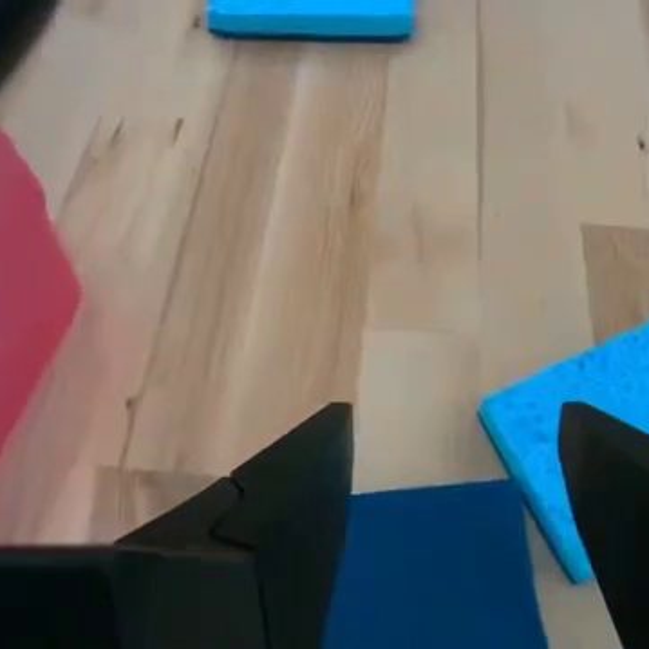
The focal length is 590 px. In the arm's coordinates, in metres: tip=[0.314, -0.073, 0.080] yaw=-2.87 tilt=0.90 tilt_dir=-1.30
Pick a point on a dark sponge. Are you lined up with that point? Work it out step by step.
Dark sponge: pixel (431, 564)
Going straight down, the gripper lands at: (442, 527)
Offset right in the image ~ -0.004 m
Offset up in the image ~ -0.010 m
Image right, in the arm's axes = (cos(yaw), sin(yaw)) = (cos(-2.87), sin(-2.87)) = (-0.963, -0.268)
Image up, in the arm's axes = (-sin(yaw), cos(yaw)) = (0.268, -0.963)
Move = offset right * image right + offset up * image up = -0.004 * (-0.963, -0.268) + (-0.010) * (0.268, -0.963) = (0.001, 0.011) m
Target = tip + move = (0.314, -0.073) + (0.001, 0.011) = (0.315, -0.062) m
Length of the move = sqrt(0.001**2 + 0.011**2) = 0.011 m
Lined up (within 0.02 m)? 0.011 < 0.02, so yes
